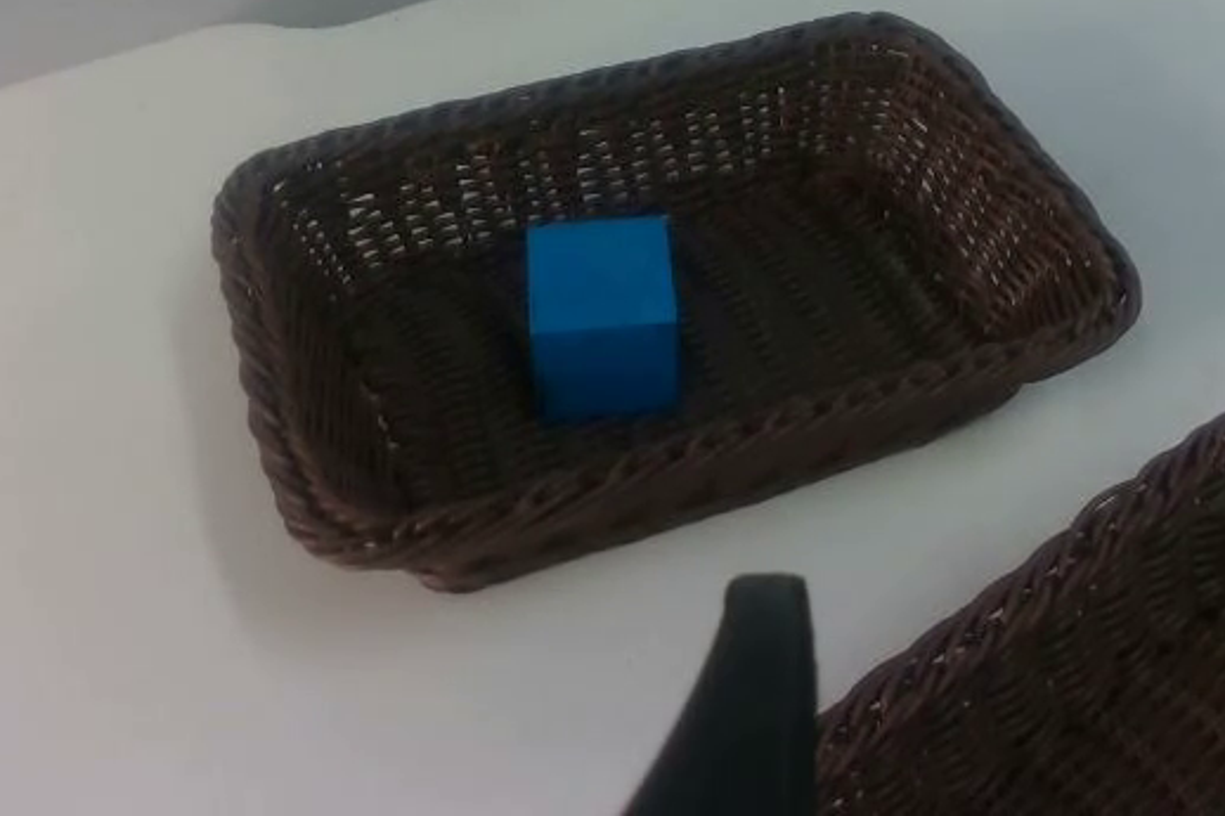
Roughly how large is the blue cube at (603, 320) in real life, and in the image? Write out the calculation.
True span ≈ 7.0 cm
Endpoints: (595, 221), (612, 417)
Apparent span = sqrt((612 - 595)^2 + (417 - 221)^2) = 197 px
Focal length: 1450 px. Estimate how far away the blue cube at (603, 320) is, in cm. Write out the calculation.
Distance = focal length * true span / apparent span = 1450 * 7.0 / 197 = 51.5 cm
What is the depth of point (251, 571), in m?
0.491
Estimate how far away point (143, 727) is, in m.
0.452
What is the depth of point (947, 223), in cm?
57.2
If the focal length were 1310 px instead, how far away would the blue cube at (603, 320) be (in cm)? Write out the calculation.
Distance = focal length * true span / apparent span = 1310 * 7.0 / 197 = 46.5 cm
